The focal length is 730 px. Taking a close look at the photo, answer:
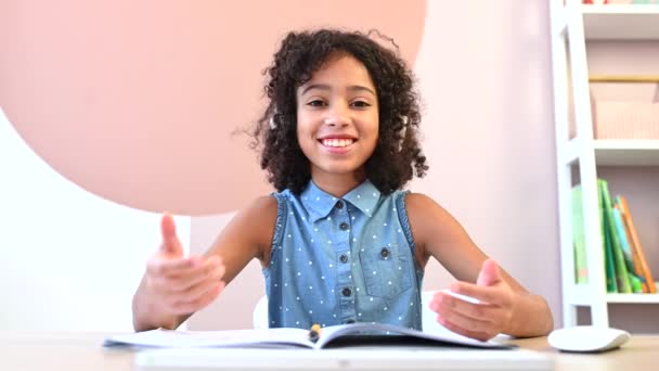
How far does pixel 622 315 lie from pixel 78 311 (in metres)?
1.48

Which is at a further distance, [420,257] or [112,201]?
[112,201]

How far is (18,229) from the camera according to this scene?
2.10 m

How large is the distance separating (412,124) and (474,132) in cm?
76

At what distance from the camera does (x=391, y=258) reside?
114 cm

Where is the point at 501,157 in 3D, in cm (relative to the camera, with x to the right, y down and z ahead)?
(48, -8, 205)

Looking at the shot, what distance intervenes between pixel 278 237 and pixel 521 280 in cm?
104

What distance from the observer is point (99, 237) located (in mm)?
2076

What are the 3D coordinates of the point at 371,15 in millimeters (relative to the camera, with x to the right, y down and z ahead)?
(122, -494, 2129)

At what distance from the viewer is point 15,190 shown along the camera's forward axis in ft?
6.90

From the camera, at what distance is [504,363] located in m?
0.38

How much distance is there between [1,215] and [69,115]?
350 mm

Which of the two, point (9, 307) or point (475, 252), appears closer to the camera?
point (475, 252)

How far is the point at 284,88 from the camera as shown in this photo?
1.21 m

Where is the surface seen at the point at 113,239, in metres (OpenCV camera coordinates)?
(-0.61, 0.15, 2.07)

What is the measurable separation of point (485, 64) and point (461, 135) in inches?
8.6

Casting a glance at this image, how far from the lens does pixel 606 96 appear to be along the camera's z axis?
199 cm

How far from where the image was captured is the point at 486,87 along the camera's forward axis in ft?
6.81

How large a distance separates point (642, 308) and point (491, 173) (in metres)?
0.53

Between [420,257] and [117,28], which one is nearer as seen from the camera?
[420,257]

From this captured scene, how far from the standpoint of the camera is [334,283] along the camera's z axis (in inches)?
43.5
